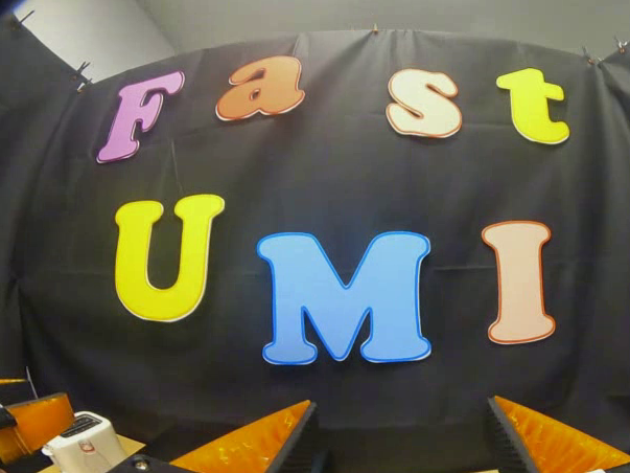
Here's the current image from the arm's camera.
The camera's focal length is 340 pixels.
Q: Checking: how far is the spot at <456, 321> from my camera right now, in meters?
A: That's 0.600 meters.
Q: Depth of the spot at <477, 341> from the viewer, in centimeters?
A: 58.3 centimeters, roughly.
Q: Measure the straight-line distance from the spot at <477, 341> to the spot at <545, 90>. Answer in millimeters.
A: It comes to 762 millimeters.
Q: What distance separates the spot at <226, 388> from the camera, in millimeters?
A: Close to 646 millimeters.
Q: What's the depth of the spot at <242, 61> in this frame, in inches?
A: Close to 32.0 inches.
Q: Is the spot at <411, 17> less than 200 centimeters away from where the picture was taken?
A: Yes.
